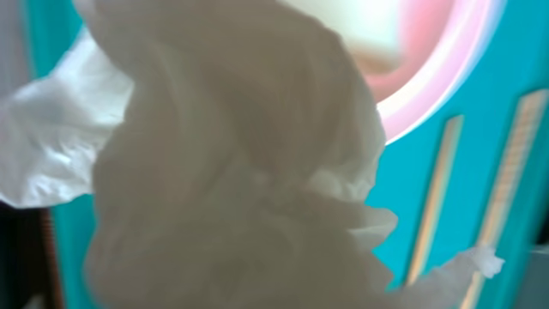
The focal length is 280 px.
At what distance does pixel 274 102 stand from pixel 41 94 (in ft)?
0.429

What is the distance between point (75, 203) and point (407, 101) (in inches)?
8.32

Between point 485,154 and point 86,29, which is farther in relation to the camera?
point 485,154

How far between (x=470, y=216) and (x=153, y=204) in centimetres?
20.5

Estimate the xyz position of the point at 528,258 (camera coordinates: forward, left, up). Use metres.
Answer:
(0.185, -0.170, -0.069)

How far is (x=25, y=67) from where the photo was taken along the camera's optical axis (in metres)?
0.151

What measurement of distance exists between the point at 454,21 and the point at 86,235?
0.255 meters

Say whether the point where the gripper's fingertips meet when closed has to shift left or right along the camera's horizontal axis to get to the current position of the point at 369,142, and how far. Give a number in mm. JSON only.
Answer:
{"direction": "right", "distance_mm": 52}

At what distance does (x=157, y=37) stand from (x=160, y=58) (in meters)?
0.012

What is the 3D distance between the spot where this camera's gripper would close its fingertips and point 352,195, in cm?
7.9

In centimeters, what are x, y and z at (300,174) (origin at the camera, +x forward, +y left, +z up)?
(15.1, -1.4, -1.0)

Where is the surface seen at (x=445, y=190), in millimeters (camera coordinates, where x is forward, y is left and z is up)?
(186, -114, -23)

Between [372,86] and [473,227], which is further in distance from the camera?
[473,227]

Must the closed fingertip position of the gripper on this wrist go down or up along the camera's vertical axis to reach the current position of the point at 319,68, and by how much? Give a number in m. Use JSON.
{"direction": "up", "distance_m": 0.079}

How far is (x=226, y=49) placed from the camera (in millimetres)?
148

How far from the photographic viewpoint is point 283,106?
0.490 feet

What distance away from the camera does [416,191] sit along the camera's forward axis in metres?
0.186

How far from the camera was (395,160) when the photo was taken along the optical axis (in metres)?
0.180

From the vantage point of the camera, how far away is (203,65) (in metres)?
0.151

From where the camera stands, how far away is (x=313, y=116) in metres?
0.148

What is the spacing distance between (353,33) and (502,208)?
155 millimetres

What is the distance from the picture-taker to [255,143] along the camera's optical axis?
6.11 inches

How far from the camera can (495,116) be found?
6.86 inches

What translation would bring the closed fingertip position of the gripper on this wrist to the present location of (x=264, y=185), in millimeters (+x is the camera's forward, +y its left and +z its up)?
(54, 5, 18)

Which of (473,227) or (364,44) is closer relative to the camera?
(364,44)
